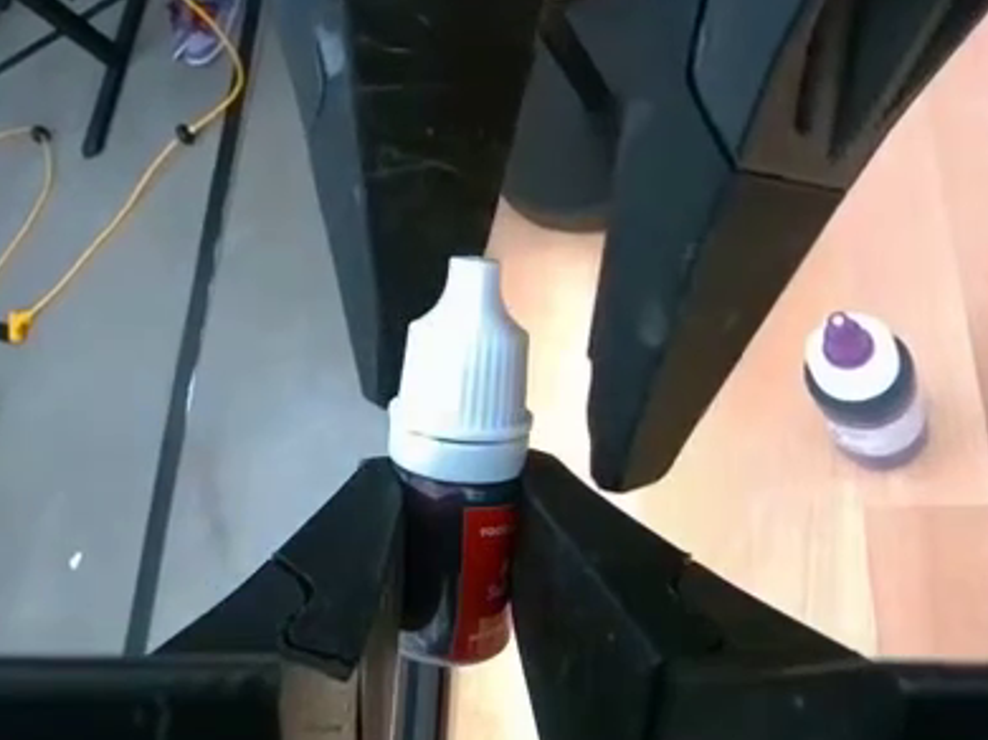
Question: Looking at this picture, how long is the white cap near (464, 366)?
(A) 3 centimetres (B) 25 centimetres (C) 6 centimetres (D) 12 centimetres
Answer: A

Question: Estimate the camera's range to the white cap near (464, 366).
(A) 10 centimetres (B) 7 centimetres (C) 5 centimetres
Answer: A

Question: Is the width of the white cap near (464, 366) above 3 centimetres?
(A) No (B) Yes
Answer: A

